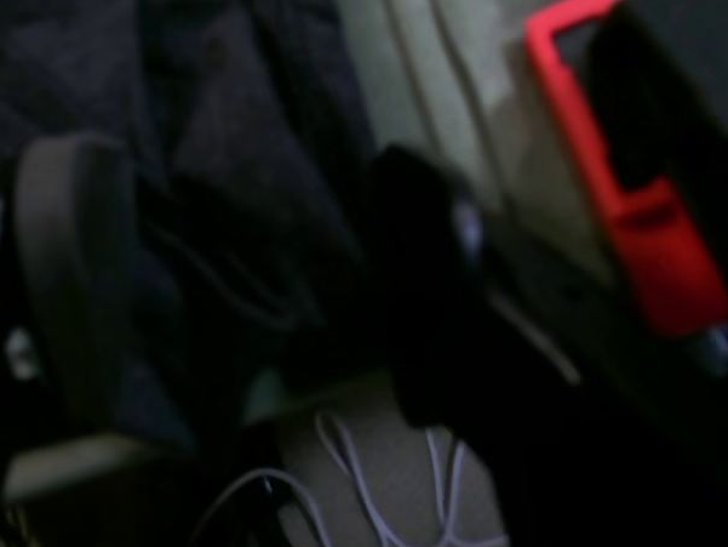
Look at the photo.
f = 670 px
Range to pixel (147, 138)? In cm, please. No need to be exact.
The depth is 12 centimetres.
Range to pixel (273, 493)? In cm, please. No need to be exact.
The depth is 96 centimetres.
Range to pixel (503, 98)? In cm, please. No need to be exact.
The depth is 12 centimetres.
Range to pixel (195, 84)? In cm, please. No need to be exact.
The depth is 12 centimetres.
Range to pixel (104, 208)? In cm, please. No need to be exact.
The depth is 8 centimetres.
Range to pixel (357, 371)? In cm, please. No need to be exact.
The depth is 12 centimetres.
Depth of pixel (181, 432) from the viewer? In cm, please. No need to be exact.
11 centimetres or so.
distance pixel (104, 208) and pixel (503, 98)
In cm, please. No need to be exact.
~7 centimetres
